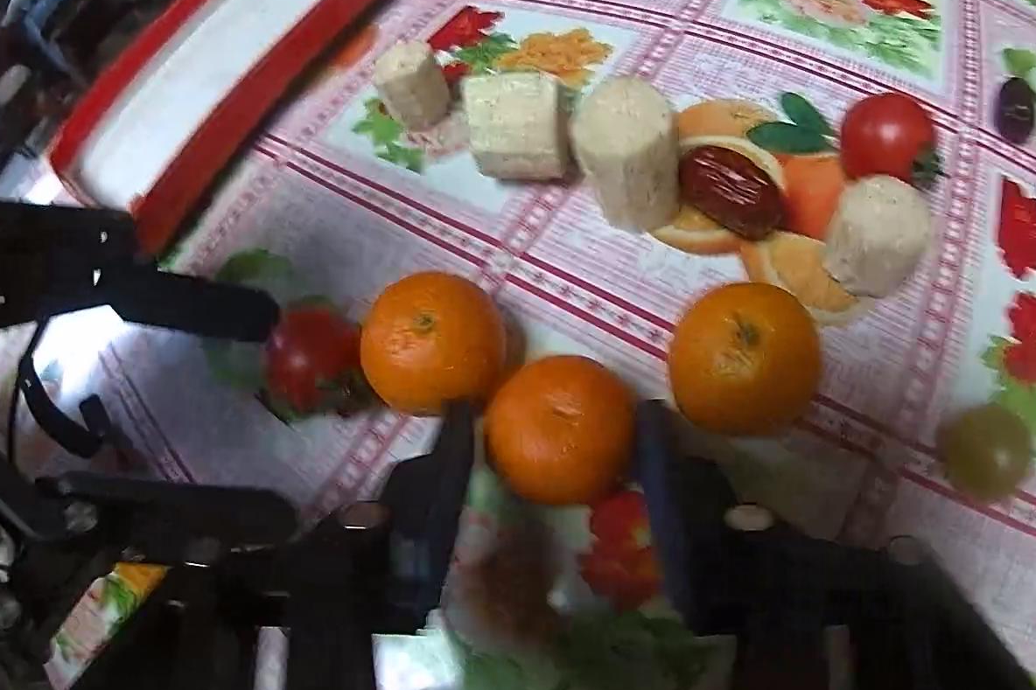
Would a 2 centimetres slot accommodate the orange at pixel (560, 425) widthwise? Reply YES or NO. NO
Estimate how far from the lens the tomato at pixel (885, 133) is. Give it in cm. 12.5 centimetres
From where this photo was taken, how far away is the orange at pixel (560, 425), in cm? 10.5 centimetres
